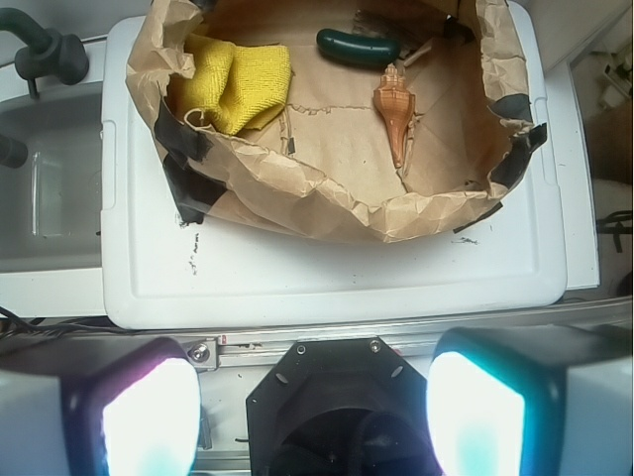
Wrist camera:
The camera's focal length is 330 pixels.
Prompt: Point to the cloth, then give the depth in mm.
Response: (241, 85), 264 mm

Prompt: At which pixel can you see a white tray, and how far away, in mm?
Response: (327, 278), 288 mm

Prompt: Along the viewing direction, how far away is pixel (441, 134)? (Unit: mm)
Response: 275 mm

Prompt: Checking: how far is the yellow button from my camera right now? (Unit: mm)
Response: no yellow button in this image

